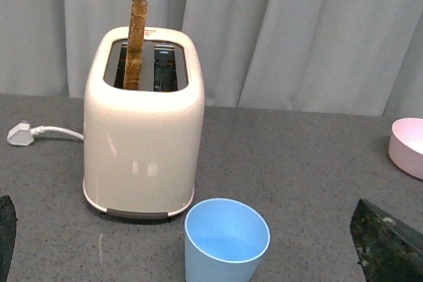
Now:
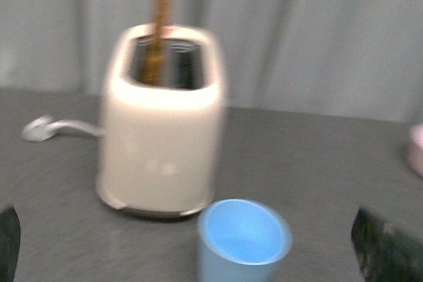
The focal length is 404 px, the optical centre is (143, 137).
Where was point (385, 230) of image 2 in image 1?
on the gripper
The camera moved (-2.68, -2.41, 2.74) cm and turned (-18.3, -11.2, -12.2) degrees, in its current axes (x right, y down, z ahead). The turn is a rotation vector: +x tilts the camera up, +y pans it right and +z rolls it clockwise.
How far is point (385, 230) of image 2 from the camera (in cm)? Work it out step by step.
Same point in image 1: it moves with the camera, so can't triangulate
Depth by eye ~ 8.8 cm
